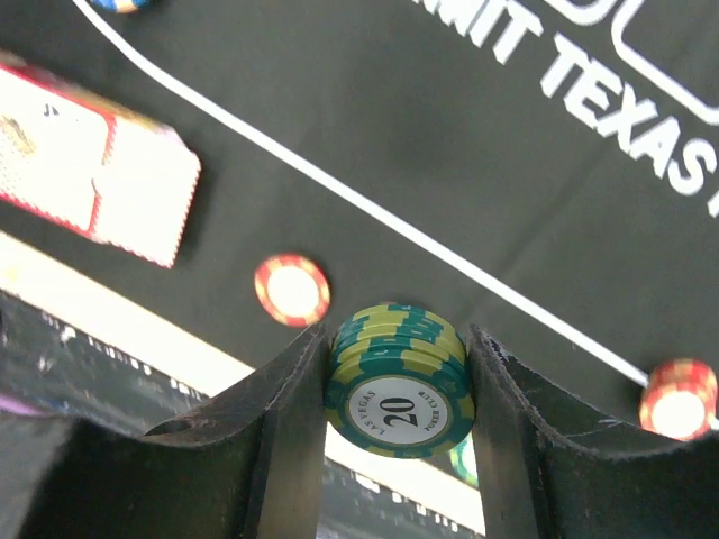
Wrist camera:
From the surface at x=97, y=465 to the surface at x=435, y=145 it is 222mm.
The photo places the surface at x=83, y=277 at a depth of 301mm.
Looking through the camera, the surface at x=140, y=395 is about 328mm away.
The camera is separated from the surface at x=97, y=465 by 40mm.
